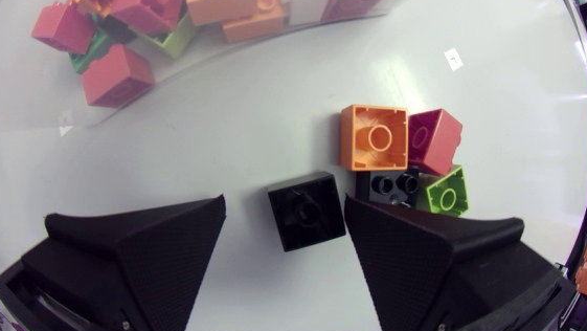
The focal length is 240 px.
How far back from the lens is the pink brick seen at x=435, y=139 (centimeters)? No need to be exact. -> 10 centimeters.
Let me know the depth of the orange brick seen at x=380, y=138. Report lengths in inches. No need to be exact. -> 5 inches.
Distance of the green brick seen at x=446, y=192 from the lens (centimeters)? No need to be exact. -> 12 centimeters.
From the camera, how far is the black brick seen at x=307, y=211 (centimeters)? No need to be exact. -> 11 centimeters.
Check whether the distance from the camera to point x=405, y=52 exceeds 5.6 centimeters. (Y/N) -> Y.
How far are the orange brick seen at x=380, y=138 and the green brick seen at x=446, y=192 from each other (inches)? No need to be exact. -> 2 inches.
